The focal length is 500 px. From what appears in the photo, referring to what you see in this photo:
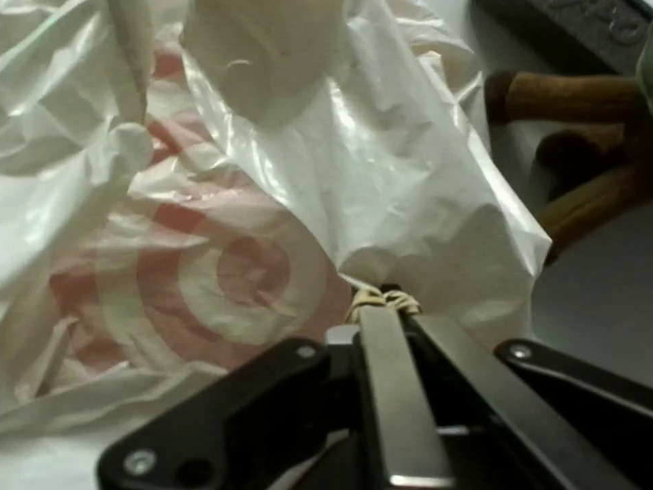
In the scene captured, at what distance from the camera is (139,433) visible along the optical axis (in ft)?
0.28

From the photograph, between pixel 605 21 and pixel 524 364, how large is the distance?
27.5cm

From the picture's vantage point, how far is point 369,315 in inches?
5.43

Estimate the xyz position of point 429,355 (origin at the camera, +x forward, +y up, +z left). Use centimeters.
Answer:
(12.4, -2.7, -2.5)

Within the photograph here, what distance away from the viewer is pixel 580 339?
33.6 centimetres

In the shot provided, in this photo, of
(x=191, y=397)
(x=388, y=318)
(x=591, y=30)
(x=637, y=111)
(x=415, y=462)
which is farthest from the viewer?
(x=591, y=30)

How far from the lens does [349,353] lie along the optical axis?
12.9cm

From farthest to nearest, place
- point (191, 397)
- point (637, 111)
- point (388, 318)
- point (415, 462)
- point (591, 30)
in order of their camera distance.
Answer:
point (591, 30) → point (637, 111) → point (388, 318) → point (191, 397) → point (415, 462)

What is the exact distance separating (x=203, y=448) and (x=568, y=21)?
1.053 ft

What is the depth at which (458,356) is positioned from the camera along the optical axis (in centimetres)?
11.4

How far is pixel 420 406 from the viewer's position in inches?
3.64

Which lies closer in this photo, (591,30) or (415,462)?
(415,462)

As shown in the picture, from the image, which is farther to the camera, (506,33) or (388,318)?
(506,33)

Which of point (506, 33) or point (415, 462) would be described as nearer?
point (415, 462)

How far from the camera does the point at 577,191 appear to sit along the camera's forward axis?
0.29m

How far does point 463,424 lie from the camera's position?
0.10 metres

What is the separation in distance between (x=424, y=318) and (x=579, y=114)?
7.81 inches

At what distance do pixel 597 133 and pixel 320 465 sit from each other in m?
0.28

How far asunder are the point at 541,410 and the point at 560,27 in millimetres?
282

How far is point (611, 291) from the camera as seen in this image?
34.2 cm

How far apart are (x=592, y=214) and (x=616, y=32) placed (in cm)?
11.6

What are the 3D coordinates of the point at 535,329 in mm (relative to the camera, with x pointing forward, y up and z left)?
(330, -54, -133)

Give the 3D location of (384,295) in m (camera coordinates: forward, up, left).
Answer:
(0.164, -0.016, -0.019)
